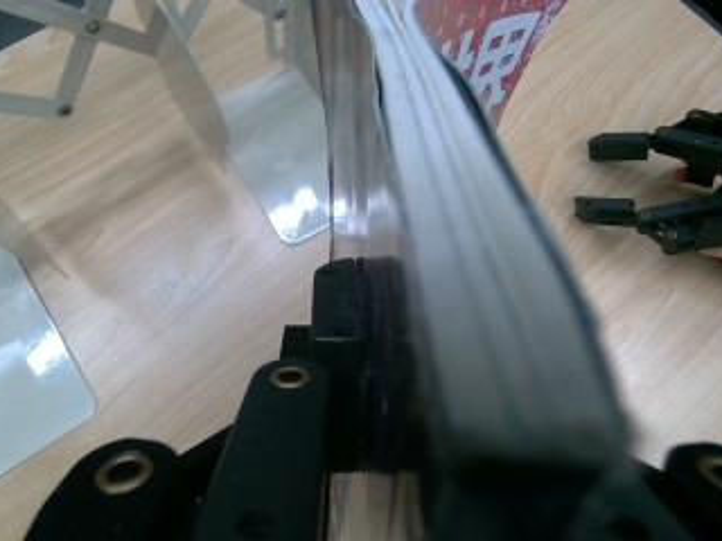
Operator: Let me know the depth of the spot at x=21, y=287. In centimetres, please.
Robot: approx. 31.1 cm
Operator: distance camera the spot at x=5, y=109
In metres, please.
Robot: approx. 0.260 m
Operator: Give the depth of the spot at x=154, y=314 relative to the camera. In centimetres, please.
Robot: approx. 31.9 cm
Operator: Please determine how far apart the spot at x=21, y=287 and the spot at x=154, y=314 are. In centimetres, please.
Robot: approx. 9.1 cm
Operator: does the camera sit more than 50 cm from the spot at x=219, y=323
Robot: no
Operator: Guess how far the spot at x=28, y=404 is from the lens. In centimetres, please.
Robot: approx. 29.1 cm
